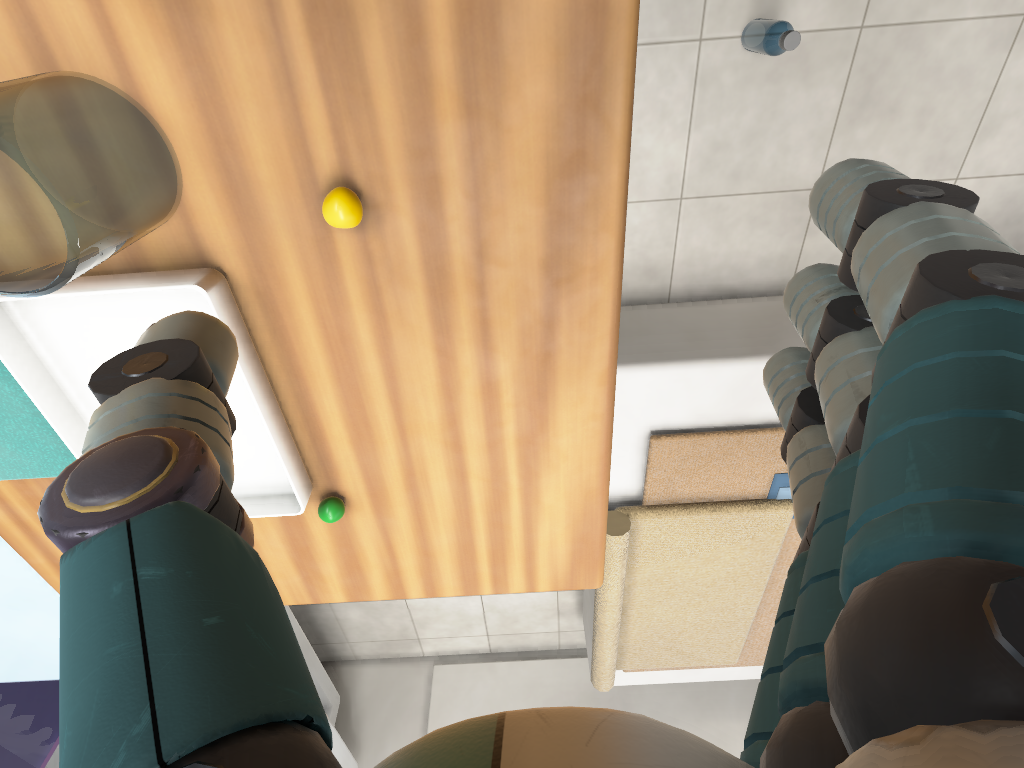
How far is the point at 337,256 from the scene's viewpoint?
352mm

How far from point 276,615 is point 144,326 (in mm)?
360

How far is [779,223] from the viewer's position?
3.985ft

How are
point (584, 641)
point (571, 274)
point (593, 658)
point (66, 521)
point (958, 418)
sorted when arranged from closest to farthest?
1. point (958, 418)
2. point (66, 521)
3. point (571, 274)
4. point (593, 658)
5. point (584, 641)

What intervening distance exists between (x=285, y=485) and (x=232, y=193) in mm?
259

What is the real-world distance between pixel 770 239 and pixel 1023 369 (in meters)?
1.320

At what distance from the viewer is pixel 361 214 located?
324mm

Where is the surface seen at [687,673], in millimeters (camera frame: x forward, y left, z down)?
(1905, -632, 1042)

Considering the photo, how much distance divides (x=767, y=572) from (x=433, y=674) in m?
1.504

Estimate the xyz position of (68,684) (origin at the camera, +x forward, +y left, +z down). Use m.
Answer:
(0.088, 0.073, 0.050)

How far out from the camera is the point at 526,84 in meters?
0.295

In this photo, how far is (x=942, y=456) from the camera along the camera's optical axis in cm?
6.7

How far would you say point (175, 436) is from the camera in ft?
0.430

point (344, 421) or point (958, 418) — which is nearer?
point (958, 418)

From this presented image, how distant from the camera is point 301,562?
0.548m

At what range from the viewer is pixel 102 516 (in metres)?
0.111

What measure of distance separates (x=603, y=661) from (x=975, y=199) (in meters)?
1.722

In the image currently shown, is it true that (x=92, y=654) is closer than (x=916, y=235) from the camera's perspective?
Yes

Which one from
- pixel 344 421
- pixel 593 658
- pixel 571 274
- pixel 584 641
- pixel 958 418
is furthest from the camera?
pixel 584 641

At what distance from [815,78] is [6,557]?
1456 mm

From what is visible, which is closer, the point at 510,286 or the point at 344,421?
the point at 510,286

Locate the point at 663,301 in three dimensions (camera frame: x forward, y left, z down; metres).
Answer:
(1.328, -0.380, -0.207)

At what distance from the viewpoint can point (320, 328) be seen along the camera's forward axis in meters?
0.384
